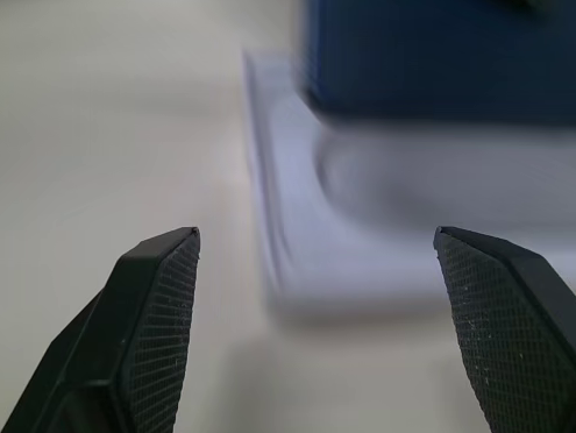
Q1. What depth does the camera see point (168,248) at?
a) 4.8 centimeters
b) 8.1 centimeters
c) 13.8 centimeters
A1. b

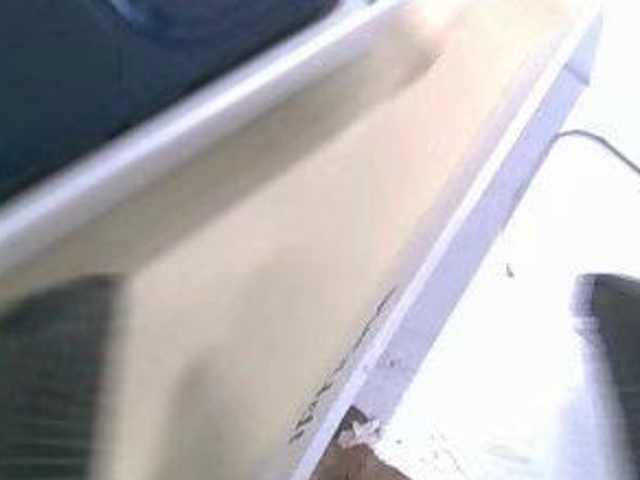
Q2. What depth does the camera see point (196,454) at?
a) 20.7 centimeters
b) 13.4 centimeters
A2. b

